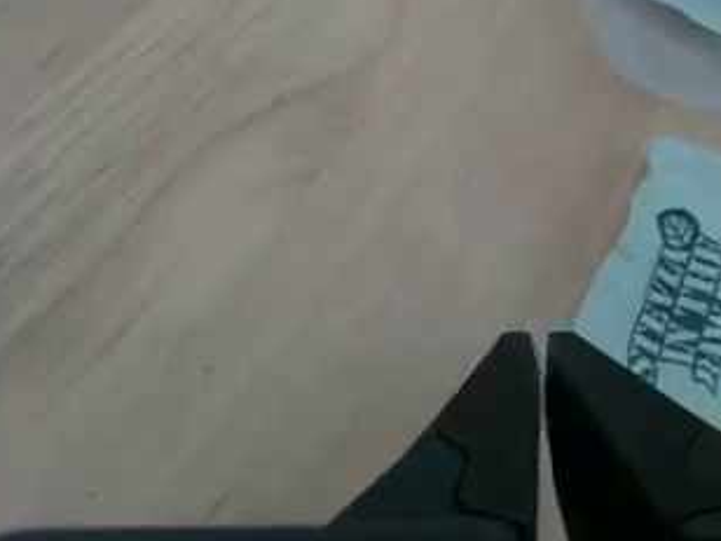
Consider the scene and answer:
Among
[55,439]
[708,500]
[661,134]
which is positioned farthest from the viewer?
[661,134]

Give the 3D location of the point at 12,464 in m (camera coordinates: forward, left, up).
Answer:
(0.110, 0.046, -0.026)

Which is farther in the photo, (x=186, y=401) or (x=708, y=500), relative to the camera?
(x=186, y=401)

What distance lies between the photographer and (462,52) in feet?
0.479

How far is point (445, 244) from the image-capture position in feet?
0.421

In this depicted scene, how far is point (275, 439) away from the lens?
114 millimetres

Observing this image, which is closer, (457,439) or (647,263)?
(457,439)

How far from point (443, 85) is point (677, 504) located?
0.328 feet

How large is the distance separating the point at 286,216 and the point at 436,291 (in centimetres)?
2.8

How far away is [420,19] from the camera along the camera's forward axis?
148 millimetres

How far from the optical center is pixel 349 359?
0.391 ft

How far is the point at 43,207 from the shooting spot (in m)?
0.126

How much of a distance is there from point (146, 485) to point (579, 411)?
6.1 centimetres

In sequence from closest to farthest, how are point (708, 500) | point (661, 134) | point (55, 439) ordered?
point (708, 500), point (55, 439), point (661, 134)

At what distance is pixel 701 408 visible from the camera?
0.118 meters

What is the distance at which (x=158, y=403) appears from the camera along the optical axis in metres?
0.115

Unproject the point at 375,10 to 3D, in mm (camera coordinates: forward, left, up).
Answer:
(148, -3, 52)

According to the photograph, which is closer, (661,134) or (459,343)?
(459,343)

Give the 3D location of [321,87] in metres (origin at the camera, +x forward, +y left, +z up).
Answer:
(0.140, 0.007, 0.034)

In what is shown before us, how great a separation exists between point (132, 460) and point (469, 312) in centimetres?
5.4

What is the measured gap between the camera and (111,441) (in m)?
0.112

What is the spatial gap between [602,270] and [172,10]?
0.092 metres
